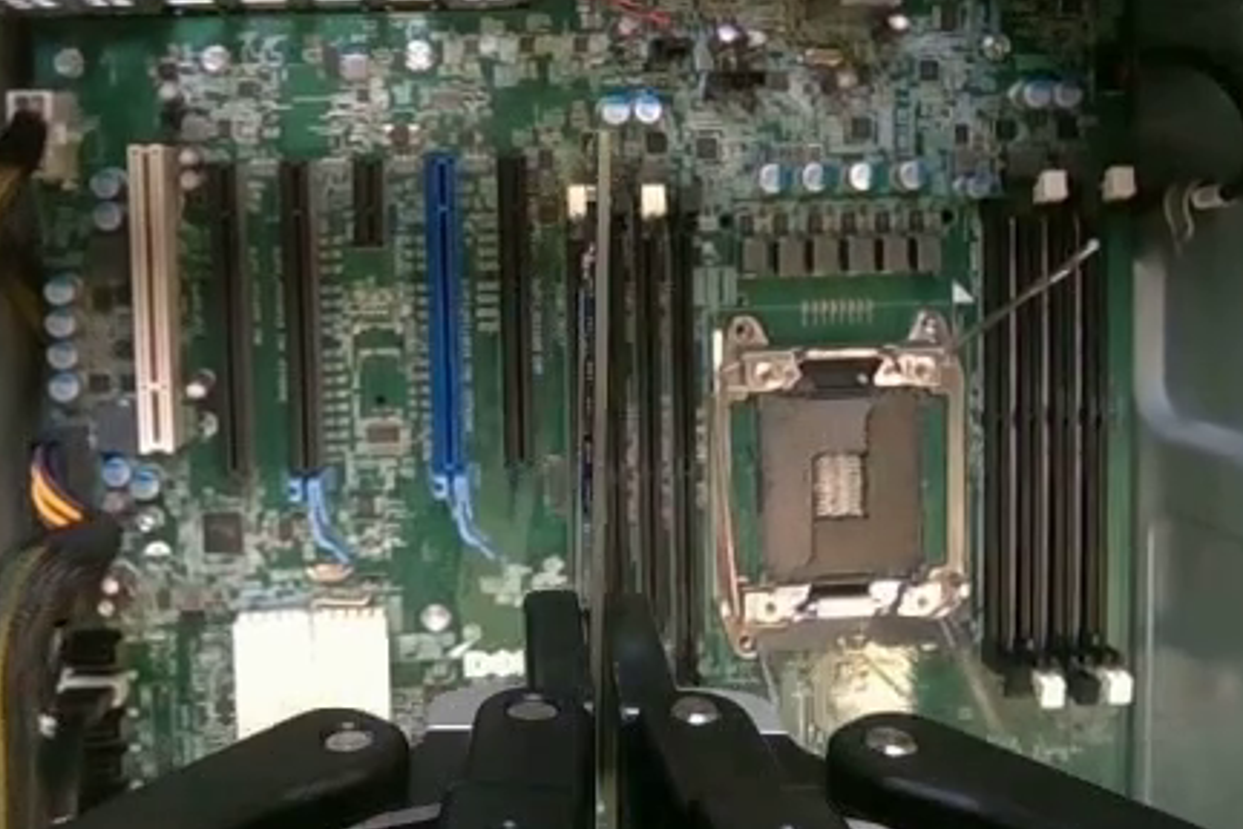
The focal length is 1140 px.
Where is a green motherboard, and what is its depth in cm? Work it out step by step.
Location: (481, 254)
Edge pixels: (52, 372), (1122, 353)
Size in the image = sqrt((1122 - 52)**2 + (372 - 353)**2) = 1070 px
Real size ~ 31.7 cm
Depth = focal length * real size / size in the image = 1140 * 31.7 / 1070 = 33.8 cm
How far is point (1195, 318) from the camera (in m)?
0.317
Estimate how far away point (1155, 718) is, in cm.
33.5
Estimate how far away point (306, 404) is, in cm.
32.3
